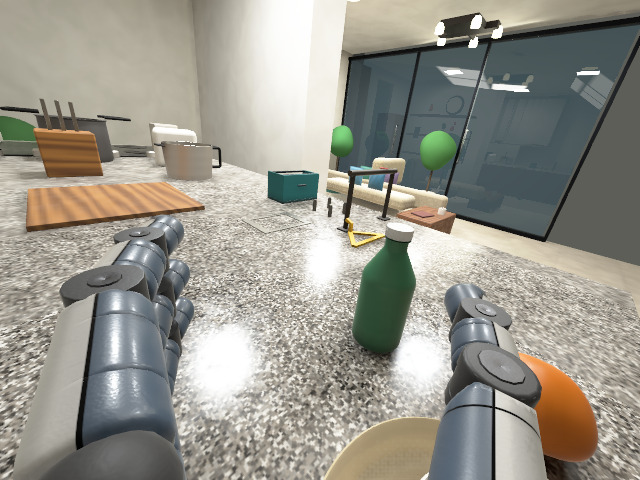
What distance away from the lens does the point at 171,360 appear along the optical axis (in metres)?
0.10

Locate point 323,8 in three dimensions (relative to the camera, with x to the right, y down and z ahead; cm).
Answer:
(3.1, -205.1, 227.0)

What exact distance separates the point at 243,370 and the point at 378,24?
18.049 ft

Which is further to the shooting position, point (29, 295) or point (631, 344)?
point (631, 344)

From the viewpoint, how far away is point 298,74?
2.47 metres

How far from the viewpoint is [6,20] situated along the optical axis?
2.62 metres

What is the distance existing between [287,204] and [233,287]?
74.2cm

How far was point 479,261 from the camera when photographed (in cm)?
85.6

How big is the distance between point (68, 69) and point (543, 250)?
664.0cm

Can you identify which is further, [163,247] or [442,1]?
[442,1]

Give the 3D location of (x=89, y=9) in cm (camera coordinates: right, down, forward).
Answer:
(-267.5, -267.5, 297.2)

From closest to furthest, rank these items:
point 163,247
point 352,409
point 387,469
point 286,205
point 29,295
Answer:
point 163,247 → point 387,469 → point 352,409 → point 29,295 → point 286,205

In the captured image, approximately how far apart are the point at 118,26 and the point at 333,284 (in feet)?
14.86

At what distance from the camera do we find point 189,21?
11.971 feet

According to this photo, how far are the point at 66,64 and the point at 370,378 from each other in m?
4.59

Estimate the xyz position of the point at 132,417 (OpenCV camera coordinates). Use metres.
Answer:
(-0.028, 0.027, 0.038)

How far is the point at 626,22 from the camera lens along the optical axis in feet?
10.26

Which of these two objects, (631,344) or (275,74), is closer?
(631,344)

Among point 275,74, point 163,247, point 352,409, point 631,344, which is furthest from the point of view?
point 275,74

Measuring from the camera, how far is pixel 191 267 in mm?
643

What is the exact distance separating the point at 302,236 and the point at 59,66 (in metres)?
4.11

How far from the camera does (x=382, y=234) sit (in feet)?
3.18

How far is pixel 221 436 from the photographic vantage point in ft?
1.00
